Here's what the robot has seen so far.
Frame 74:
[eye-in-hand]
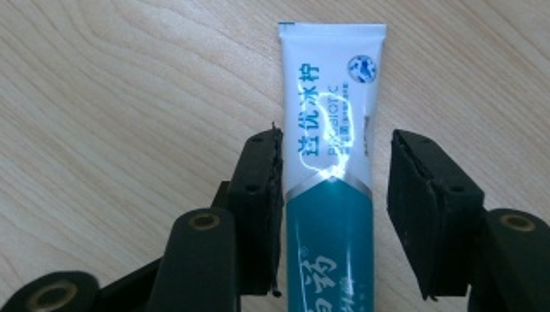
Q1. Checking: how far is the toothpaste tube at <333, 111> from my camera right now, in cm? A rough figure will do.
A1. 15

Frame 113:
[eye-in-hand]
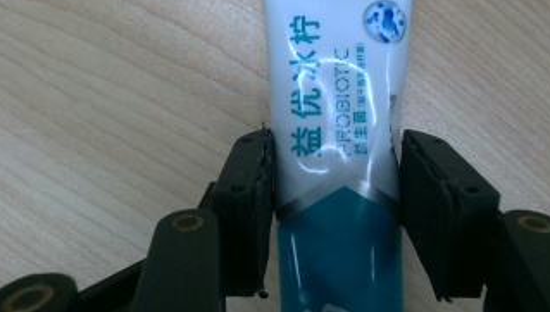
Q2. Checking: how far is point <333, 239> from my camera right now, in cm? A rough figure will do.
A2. 8

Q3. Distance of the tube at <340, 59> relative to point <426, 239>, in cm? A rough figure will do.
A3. 4

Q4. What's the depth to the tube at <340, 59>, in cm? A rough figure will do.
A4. 8

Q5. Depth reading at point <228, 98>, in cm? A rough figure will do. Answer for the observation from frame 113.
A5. 12

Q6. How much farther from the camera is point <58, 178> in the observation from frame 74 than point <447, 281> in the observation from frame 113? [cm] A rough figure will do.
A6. 10

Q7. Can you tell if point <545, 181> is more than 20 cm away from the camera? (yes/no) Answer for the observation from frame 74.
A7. no

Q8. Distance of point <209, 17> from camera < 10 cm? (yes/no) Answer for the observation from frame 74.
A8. no

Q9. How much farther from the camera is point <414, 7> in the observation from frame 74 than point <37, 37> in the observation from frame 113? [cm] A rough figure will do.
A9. 4

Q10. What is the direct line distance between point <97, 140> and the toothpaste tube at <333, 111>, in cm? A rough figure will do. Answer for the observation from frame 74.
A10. 10

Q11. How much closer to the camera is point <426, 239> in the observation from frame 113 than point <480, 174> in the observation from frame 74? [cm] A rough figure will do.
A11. 8

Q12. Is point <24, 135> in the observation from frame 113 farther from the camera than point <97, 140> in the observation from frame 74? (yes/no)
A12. no

